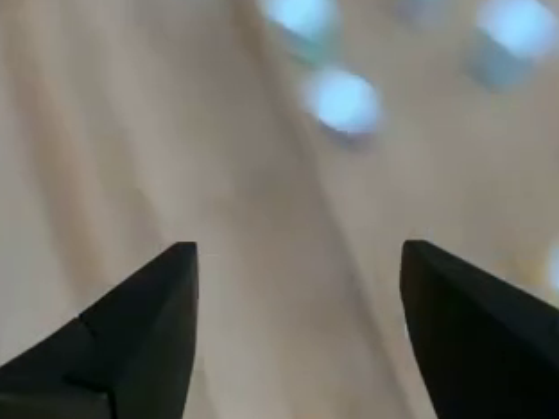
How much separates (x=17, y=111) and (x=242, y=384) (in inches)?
9.65

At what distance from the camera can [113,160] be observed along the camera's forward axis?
38.8 centimetres

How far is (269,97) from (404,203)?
118 millimetres

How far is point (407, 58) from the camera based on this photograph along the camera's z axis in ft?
1.038

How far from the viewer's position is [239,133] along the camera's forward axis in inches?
14.74

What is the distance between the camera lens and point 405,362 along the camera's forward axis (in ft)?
0.993

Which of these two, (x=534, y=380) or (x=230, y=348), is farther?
(x=230, y=348)

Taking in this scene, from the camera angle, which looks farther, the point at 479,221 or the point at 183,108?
the point at 183,108

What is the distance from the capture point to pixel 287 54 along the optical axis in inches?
12.92

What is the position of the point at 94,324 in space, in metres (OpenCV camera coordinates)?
(-0.023, 0.014, 0.072)

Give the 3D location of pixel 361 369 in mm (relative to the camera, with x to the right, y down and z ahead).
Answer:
(47, 93, 349)

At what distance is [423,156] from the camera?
1.017ft

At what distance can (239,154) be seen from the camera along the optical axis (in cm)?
37.3

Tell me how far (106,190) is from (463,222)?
22.7 centimetres

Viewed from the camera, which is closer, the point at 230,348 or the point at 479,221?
the point at 479,221

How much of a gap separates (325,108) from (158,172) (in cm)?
16.0

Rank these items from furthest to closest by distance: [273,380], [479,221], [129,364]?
[273,380] > [479,221] > [129,364]

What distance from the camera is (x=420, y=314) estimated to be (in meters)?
0.106

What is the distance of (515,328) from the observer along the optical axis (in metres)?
0.076

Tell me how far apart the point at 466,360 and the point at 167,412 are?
0.044m

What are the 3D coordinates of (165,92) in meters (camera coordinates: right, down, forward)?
(-0.077, -0.079, 0.386)

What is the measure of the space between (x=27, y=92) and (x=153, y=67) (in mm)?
96

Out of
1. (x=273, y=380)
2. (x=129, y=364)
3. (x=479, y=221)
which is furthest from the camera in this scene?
(x=273, y=380)
